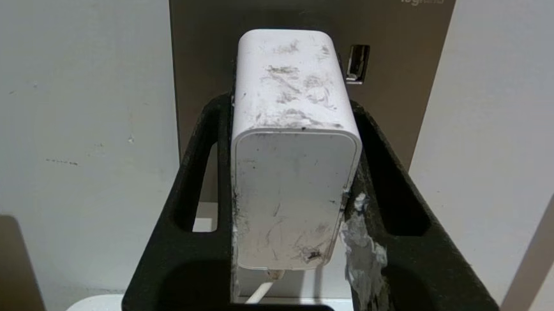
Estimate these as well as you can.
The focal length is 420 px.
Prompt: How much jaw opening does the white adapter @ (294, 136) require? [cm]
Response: approximately 2.9 centimetres

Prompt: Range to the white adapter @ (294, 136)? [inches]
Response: approximately 3.6 inches

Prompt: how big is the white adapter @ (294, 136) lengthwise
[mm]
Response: approximately 70 millimetres

